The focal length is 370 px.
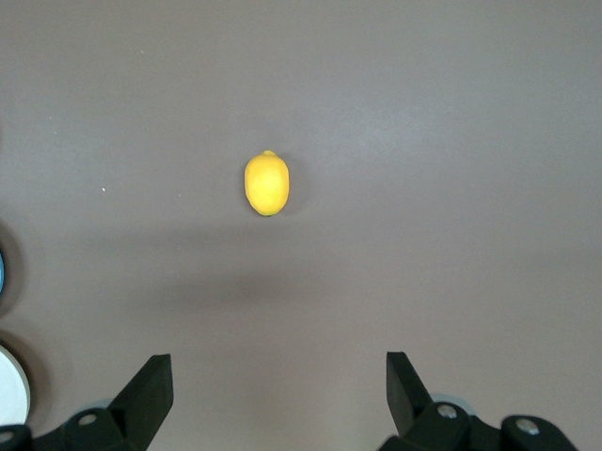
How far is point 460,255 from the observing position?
558 mm

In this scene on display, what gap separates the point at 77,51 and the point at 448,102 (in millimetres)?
546

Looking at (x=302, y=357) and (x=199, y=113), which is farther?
(x=302, y=357)

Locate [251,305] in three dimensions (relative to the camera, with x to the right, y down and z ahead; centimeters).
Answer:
(-8.2, 12.5, 57.7)

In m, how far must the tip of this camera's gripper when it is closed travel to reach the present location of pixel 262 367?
0.464

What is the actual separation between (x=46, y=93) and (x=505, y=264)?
74.1 centimetres

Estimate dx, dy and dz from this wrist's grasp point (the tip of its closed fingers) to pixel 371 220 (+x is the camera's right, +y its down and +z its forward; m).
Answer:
(0.114, -0.070, 0.390)

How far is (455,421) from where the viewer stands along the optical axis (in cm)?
10.0

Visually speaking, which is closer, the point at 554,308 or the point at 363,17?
the point at 363,17

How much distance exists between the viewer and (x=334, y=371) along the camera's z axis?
1.936 feet

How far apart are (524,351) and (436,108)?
0.409 m

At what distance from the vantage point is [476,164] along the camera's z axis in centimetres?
53.8

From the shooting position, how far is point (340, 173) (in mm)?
545

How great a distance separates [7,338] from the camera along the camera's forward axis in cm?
59.3

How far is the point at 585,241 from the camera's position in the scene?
551 mm

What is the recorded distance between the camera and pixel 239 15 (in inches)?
20.30

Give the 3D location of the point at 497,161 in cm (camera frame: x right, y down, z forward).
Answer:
(28.8, -9.8, 53.7)

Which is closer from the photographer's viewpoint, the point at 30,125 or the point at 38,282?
the point at 30,125

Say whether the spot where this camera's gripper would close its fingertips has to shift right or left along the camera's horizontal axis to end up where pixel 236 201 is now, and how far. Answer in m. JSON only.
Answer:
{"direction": "left", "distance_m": 0.091}

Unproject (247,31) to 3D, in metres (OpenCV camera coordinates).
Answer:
(-0.080, -0.281, 0.519)

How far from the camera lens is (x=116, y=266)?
57.2 cm

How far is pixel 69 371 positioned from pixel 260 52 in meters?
0.597

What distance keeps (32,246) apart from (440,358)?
0.674 meters

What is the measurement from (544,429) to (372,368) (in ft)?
1.735

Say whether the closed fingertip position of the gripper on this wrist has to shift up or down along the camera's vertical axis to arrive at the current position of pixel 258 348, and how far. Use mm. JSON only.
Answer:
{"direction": "down", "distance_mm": 136}
